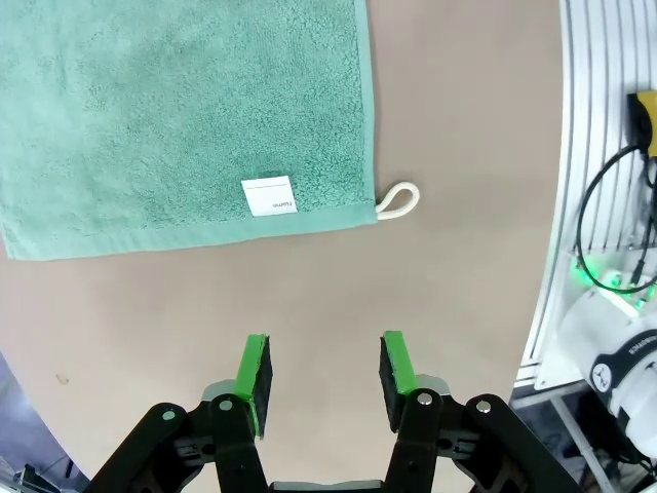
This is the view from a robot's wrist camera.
Question: What's the as-the-crow-flies distance from the point at <182, 176> to the point at <98, 306> in centimeters? Reply in plain English.
Answer: Just about 15.1 cm.

Question: How far away does the point at <272, 47> sit from the point where this was shot in centimeters? Reply in plain English.
Answer: 20.6 cm or so.

Question: How far is the point at <131, 349> to the point at <500, 152> in centimeters? Reply in plain English.
Answer: 34.8 cm

Question: How far away from the viewer does the point at <10, 160> sit in centimeters? Reply in plain English.
Answer: Roughly 22.8 cm from the viewpoint.

Question: The point at <500, 152> vs the point at <131, 349>: is the first one nearer the camera? (Y/N)
Answer: Y.

Question: Range to the point at <535, 86> in centimeters? Reply in plain English.
Answer: It's about 21.1 cm away.

Question: Estimate the distance that separates the point at <535, 86> and the point at <10, 160>. Give it in centimeters. Reply in plain English.
Answer: Approximately 41.6 cm.

Question: distance from camera to the point at <98, 306> in centimeters? Reply in plain English.
Answer: Estimated at 28.7 cm.

